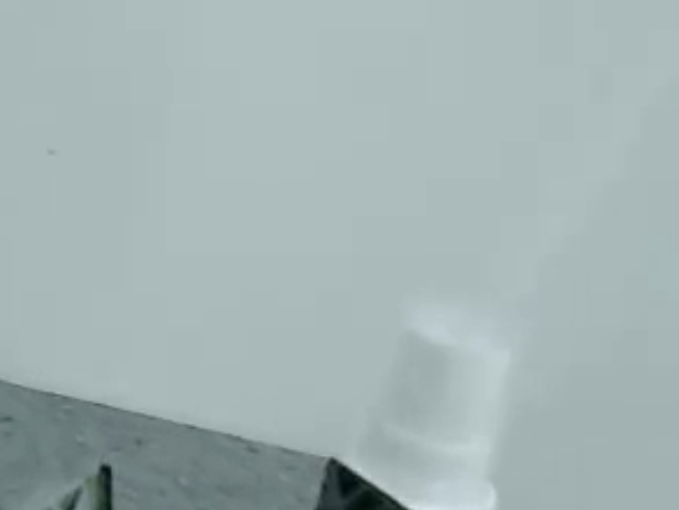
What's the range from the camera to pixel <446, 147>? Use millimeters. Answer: Roughly 574 millimeters.
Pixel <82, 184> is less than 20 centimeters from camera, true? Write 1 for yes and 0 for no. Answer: 0
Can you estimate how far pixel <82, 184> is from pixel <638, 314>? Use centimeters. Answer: Roughly 38.3 centimeters.
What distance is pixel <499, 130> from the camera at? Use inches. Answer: Roughly 23.0 inches.
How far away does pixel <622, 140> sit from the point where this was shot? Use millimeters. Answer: Roughly 625 millimeters.
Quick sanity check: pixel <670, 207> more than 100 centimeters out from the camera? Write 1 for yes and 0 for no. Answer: 0
